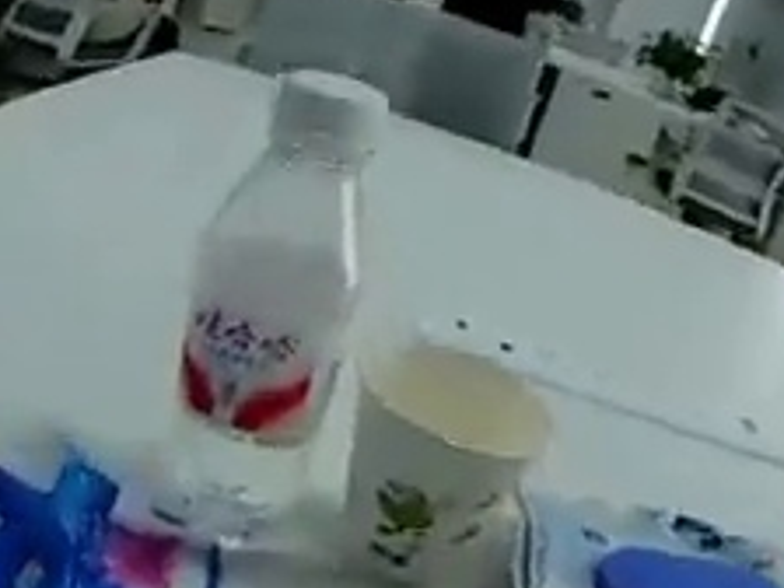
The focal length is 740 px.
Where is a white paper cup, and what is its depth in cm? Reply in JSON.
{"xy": [449, 432], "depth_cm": 25.5}
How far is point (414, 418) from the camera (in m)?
0.253
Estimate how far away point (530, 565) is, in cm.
29.6
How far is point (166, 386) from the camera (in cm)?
33.9
